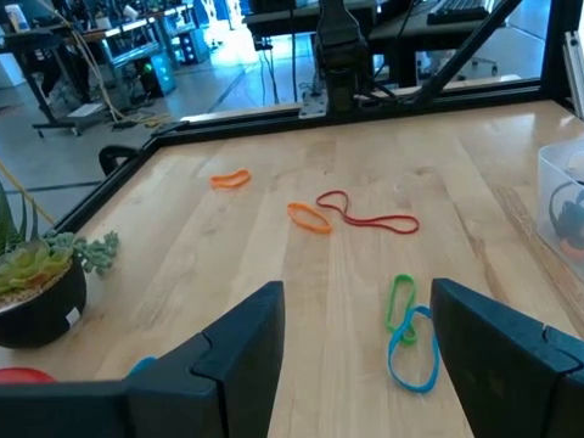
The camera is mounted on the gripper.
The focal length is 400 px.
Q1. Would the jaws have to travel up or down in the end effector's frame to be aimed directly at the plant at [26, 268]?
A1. down

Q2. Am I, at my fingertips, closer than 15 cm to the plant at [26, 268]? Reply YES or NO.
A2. NO

